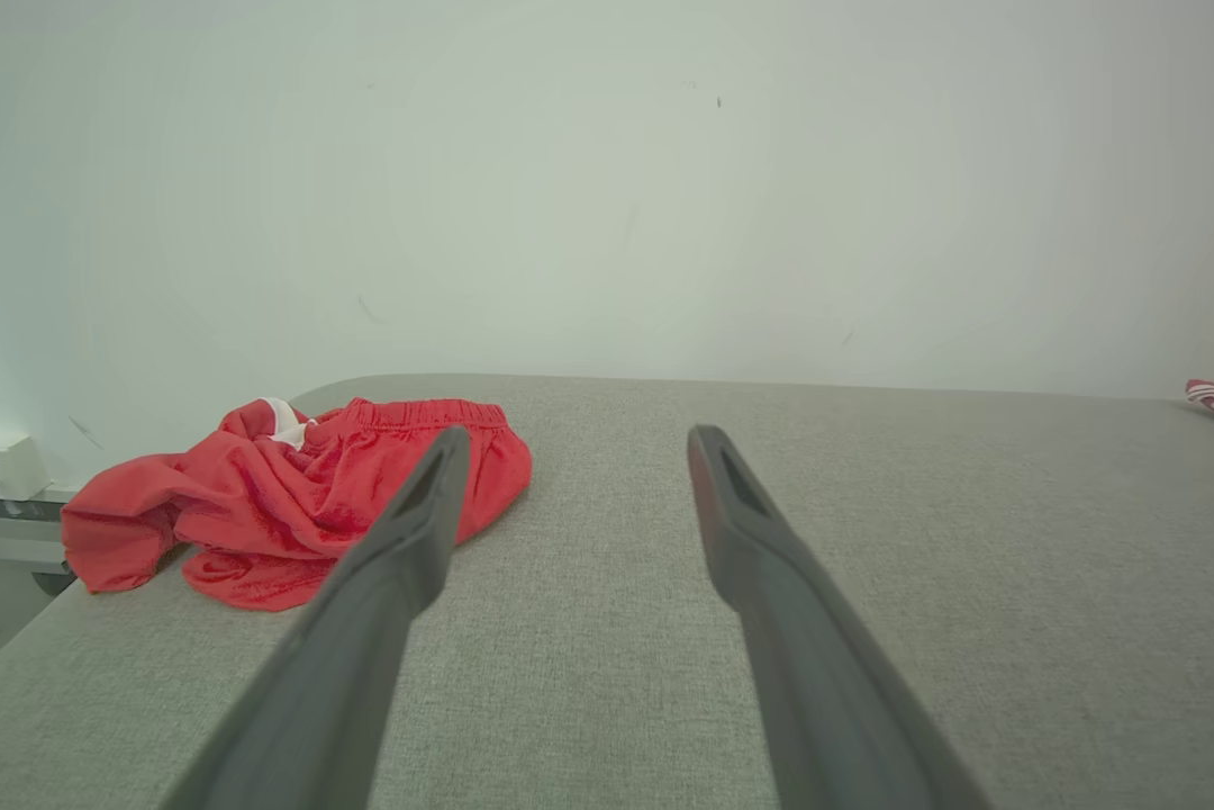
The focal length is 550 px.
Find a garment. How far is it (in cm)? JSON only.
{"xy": [280, 487], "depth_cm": 27.4}
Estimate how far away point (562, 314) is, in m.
0.650
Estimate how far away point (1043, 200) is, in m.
0.562
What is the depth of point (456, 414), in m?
0.312
